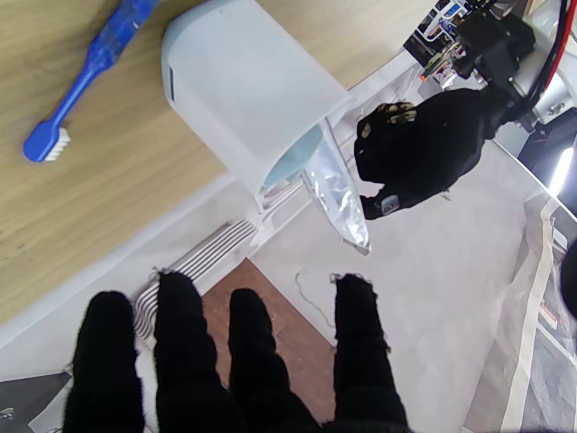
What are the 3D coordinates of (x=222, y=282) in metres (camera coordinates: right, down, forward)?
(-0.104, 0.104, 0.514)

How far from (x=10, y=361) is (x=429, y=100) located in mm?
559

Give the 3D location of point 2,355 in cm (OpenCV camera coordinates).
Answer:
(-34.7, 16.8, 39.5)

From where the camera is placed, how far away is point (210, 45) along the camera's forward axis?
20.8 cm

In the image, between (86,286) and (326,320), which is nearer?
(86,286)

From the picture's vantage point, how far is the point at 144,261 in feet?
1.596

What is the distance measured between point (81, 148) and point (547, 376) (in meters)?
0.914

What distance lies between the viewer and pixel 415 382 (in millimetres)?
577

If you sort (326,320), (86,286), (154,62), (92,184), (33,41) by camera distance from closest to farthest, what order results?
1. (33,41)
2. (154,62)
3. (92,184)
4. (86,286)
5. (326,320)

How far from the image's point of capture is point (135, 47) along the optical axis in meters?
0.205

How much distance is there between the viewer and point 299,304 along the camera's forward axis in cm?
55.7

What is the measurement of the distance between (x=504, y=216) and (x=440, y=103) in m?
0.733

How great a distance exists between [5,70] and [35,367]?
0.400m

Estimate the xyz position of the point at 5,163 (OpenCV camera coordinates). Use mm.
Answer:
(-172, -32, 200)

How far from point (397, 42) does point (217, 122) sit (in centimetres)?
71.9

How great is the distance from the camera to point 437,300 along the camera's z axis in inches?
26.48

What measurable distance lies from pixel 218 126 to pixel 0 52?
0.114 meters

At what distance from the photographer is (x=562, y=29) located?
8.63 inches

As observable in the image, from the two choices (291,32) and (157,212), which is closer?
(291,32)

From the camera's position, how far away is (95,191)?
0.306m

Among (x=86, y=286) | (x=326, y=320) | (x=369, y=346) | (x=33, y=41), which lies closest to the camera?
(x=369, y=346)

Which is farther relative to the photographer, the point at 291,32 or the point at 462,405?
the point at 462,405

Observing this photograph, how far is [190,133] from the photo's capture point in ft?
1.156
